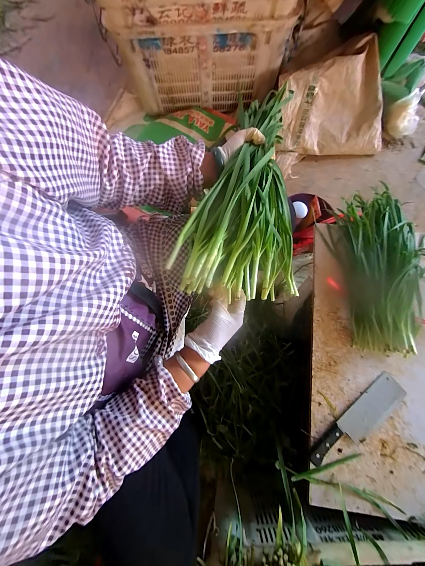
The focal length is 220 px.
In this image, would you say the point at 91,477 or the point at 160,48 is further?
the point at 160,48

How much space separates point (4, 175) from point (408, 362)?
770 millimetres

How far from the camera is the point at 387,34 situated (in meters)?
0.842

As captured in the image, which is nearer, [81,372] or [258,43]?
[81,372]

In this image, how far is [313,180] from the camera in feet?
3.379

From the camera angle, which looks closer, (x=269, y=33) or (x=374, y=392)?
(x=374, y=392)

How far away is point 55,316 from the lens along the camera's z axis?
0.191 m

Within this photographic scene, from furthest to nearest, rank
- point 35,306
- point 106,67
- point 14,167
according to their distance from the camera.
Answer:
point 106,67
point 35,306
point 14,167

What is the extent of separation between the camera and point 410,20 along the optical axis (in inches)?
30.52

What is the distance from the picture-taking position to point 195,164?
381 millimetres

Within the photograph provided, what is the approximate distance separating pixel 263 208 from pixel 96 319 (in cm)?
28.2

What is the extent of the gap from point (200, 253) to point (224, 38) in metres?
0.946

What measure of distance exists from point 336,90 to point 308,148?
211mm

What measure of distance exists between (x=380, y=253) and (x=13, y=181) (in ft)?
2.297

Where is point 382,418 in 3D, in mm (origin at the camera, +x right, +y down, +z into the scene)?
(387, 309, 508)

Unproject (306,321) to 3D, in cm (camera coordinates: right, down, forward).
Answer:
(31.3, 12.8, 73.8)

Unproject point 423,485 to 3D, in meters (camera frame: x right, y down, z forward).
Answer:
(0.446, 0.428, 0.471)

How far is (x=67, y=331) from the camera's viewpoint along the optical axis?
0.199 m

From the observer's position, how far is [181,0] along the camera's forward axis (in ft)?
2.279

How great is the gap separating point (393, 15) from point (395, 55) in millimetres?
189

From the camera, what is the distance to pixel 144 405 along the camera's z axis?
1.079 ft

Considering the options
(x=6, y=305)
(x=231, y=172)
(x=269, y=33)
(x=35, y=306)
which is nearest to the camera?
(x=6, y=305)

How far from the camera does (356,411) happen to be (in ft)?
1.658
